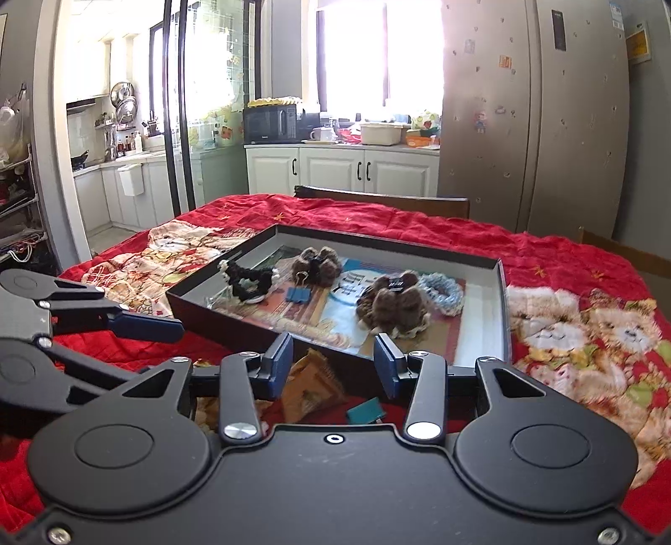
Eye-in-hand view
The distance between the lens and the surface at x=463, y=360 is 24.9 centimetres.
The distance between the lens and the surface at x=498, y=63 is 97.9 centimetres.
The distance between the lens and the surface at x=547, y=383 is 21.3 centimetres.
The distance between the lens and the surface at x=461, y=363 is 24.5 centimetres.
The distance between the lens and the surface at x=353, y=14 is 180.8 centimetres.
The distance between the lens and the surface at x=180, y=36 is 136.3 centimetres.
